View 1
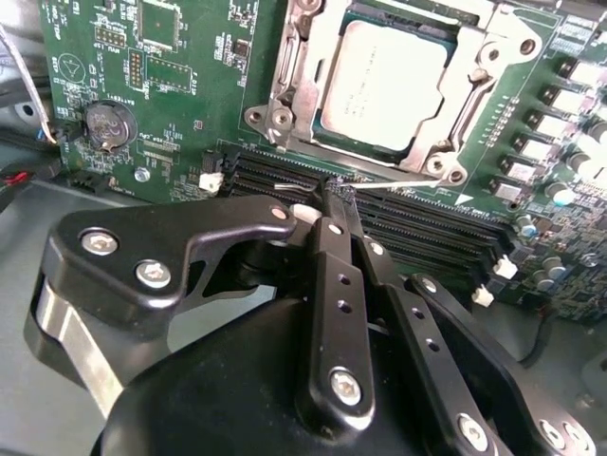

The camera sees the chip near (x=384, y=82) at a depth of 14.3 centimeters.
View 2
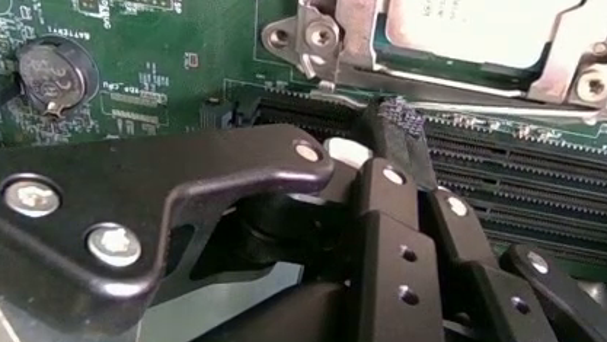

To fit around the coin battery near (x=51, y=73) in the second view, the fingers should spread 2.3 centimeters.
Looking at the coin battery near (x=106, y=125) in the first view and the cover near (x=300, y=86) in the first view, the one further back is the coin battery.
